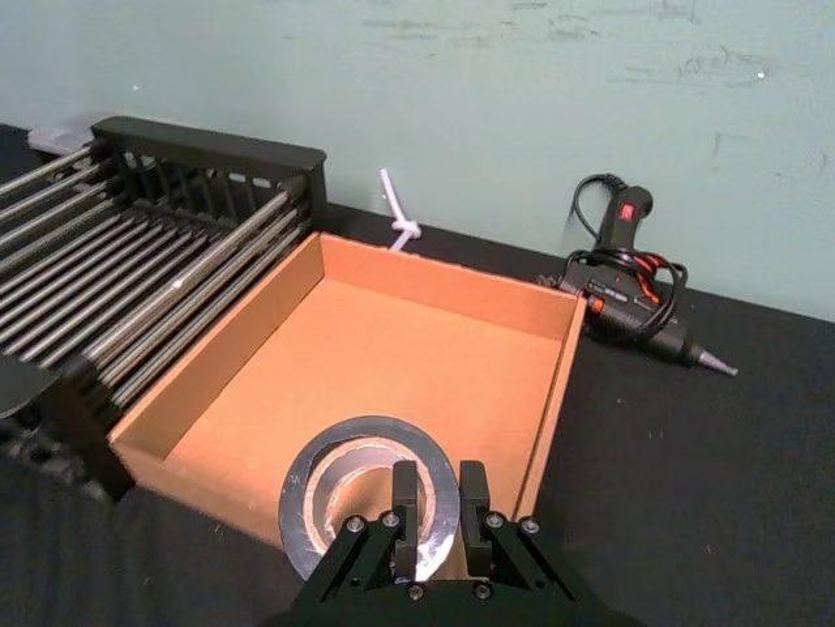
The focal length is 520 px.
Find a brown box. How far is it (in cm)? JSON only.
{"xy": [355, 329], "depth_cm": 36.3}
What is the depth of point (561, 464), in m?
0.284
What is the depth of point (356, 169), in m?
0.476
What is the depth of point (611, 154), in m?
0.378
